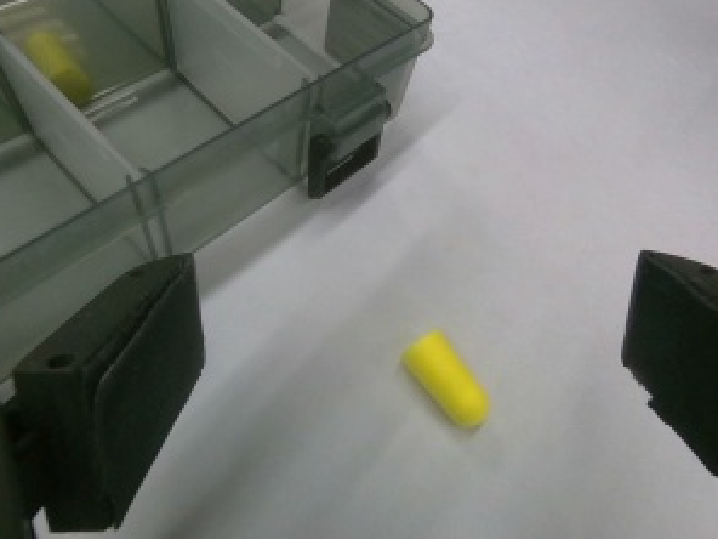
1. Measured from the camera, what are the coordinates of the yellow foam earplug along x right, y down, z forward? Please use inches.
(0.8, 1.3, 5.1)
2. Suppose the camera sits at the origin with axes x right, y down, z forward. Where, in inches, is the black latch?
(-0.2, -1.0, 6.0)
